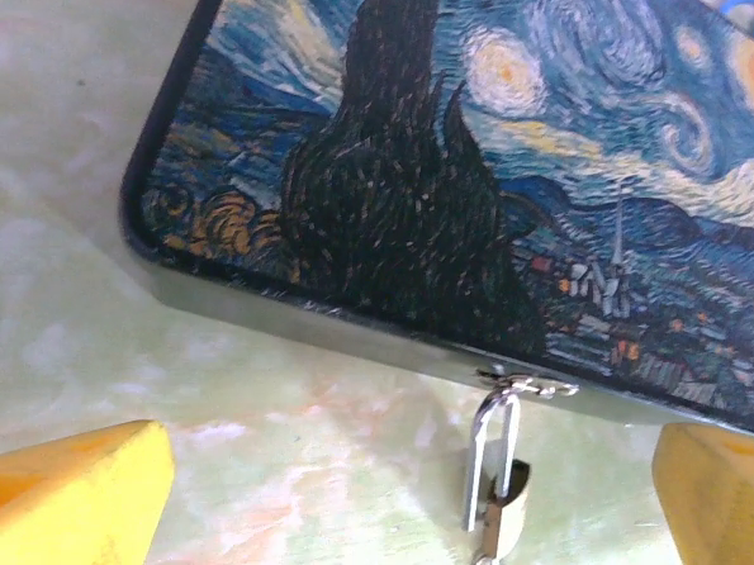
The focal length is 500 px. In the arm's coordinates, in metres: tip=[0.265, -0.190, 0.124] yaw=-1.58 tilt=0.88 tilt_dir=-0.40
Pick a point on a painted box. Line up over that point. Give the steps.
Painted box: pixel (516, 160)
Spot straight below the gripper: (290, 408)
Gap right in the image: about 0.044 m
Gap up in the image: about 0.074 m
Image right, in the arm's axes = (cos(yaw), sin(yaw)) = (cos(-1.58), sin(-1.58)) = (-0.009, -1.000)
Image up, in the arm's axes = (-sin(yaw), cos(yaw)) = (1.000, -0.009)
Move = gap right * image right + gap up * image up = 0.044 * (-0.009, -1.000) + 0.074 * (1.000, -0.009) = (0.074, -0.045) m
Target = tip + move = (0.265, -0.190) + (0.074, -0.045) = (0.339, -0.235) m
Distance to move = sqrt(0.074^2 + (-0.045)^2) = 0.087 m
Lined up to begin with (within 0.02 m)? 0.087 >= 0.02, so no
